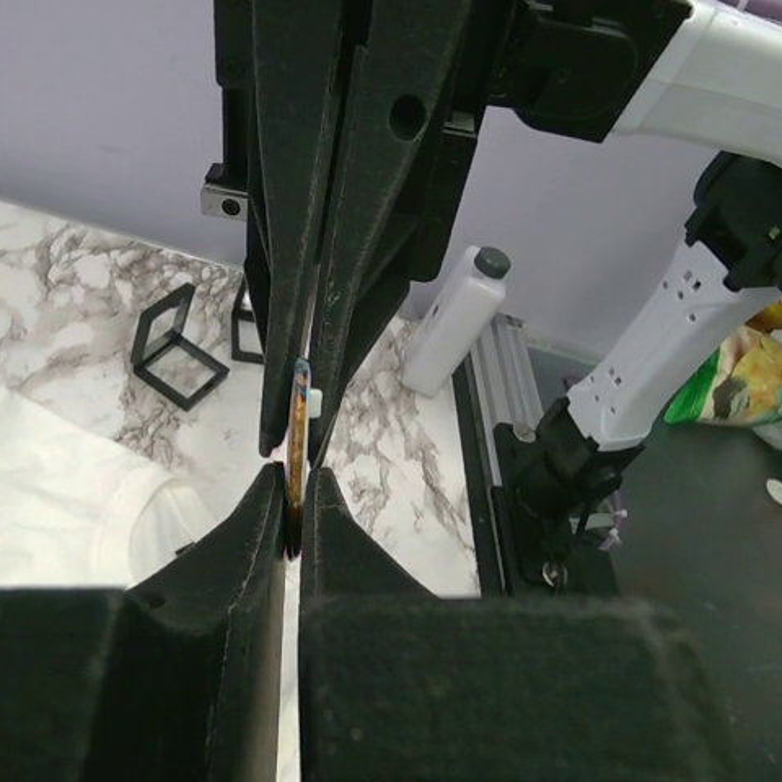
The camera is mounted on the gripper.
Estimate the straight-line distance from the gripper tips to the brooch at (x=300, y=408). The brooch at (x=300, y=408) is 2.0 cm away.
